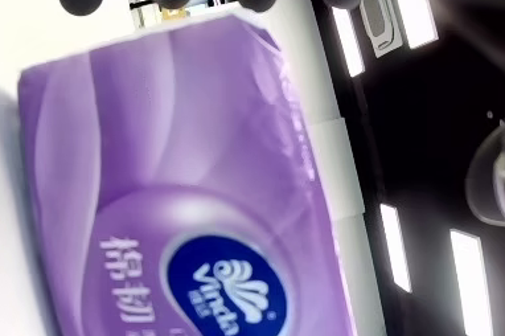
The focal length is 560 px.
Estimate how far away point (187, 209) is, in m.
0.12
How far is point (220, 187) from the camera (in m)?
0.12
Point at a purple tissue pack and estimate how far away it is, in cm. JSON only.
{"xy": [197, 290], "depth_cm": 11.5}
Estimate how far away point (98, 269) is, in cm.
11.4
